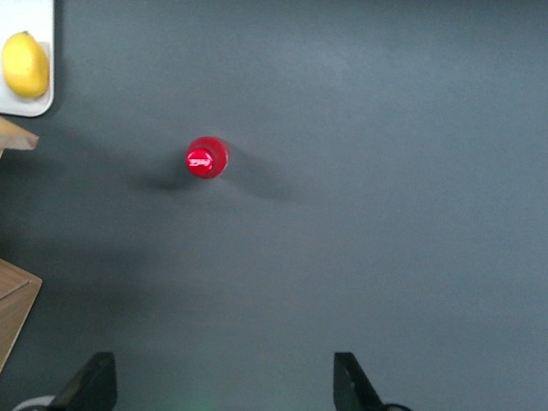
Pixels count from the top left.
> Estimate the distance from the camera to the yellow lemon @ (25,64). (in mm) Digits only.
487
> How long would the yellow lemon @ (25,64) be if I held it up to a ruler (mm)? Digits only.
83
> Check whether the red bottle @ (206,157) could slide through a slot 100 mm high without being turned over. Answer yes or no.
no
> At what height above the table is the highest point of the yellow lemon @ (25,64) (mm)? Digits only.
46
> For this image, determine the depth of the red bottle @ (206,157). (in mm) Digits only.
383
